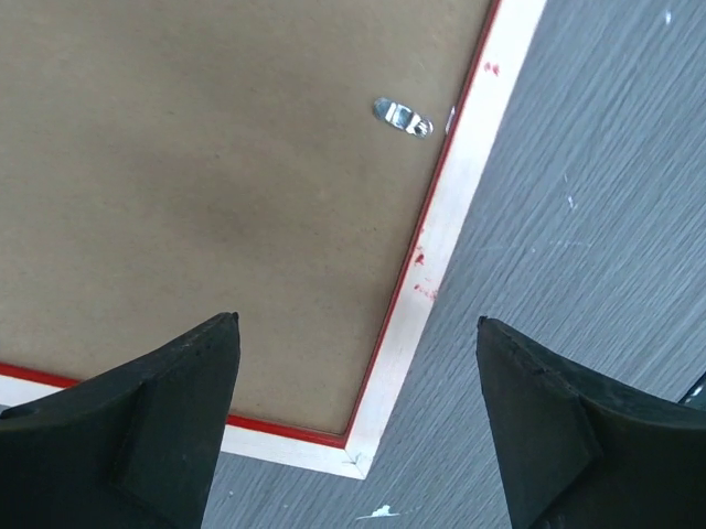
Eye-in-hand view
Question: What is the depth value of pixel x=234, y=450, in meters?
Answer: Roughly 0.230m

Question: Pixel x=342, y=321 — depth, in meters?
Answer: Roughly 0.218m

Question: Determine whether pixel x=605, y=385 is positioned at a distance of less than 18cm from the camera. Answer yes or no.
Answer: Yes

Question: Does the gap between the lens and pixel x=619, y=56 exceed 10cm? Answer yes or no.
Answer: Yes

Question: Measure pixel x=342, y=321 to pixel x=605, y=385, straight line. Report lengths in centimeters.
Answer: Roughly 14.0cm

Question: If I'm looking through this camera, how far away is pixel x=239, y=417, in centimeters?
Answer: Roughly 23.1cm

